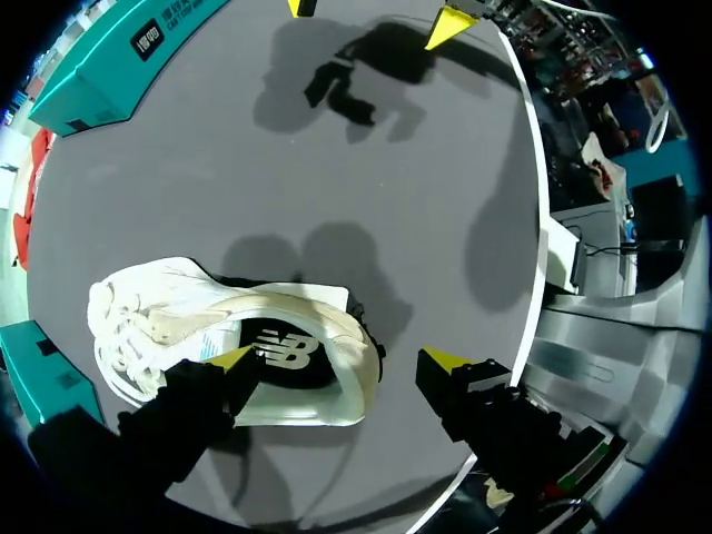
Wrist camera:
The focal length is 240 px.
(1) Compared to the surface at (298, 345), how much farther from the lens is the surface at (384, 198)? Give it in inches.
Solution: 1.7 inches
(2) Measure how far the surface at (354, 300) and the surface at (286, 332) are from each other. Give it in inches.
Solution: 2.8 inches
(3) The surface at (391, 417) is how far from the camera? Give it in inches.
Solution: 8.9 inches
